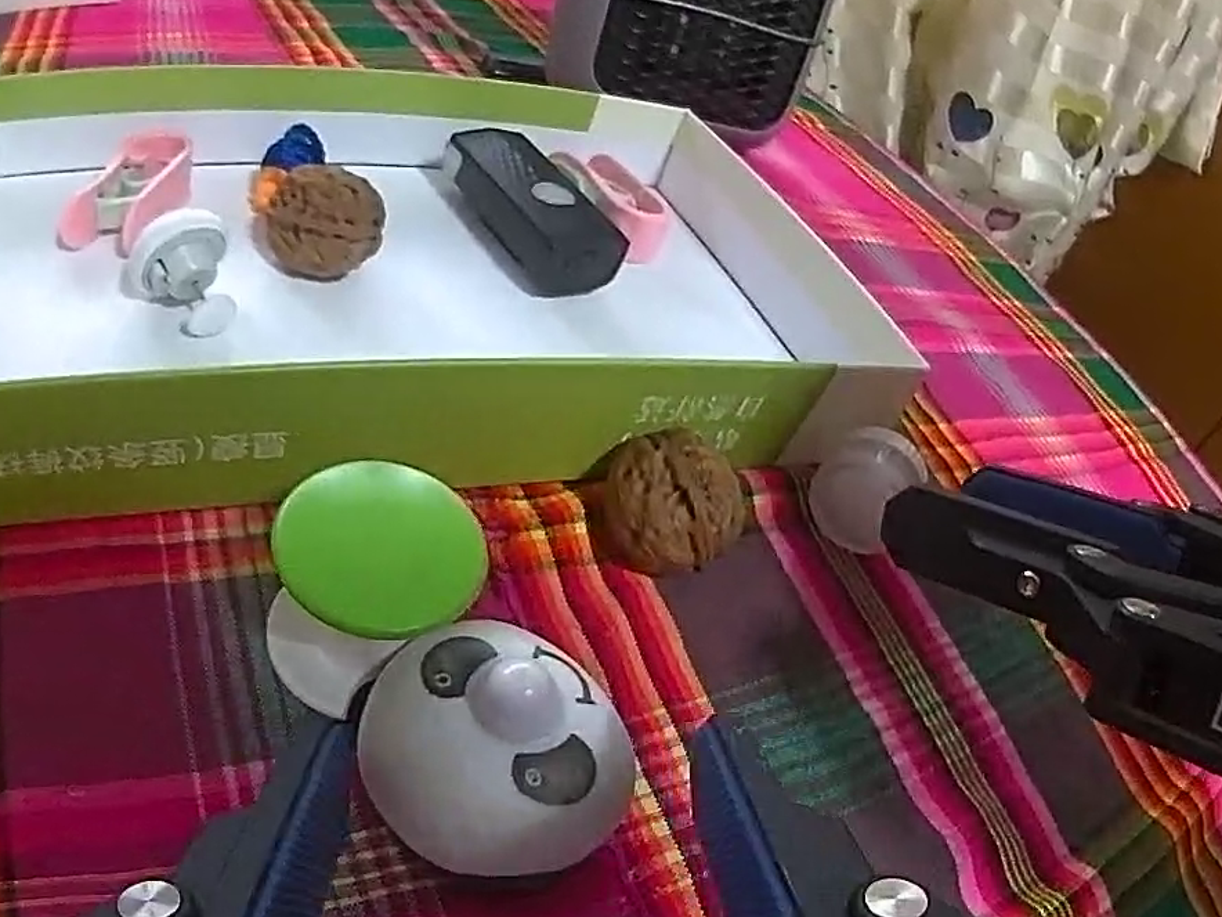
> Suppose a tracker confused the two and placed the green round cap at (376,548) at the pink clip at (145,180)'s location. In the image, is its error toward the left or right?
left
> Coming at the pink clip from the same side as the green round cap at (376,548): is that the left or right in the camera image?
right
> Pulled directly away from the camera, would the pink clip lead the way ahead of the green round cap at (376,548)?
yes
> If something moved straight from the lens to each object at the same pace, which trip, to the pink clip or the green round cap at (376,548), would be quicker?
the green round cap
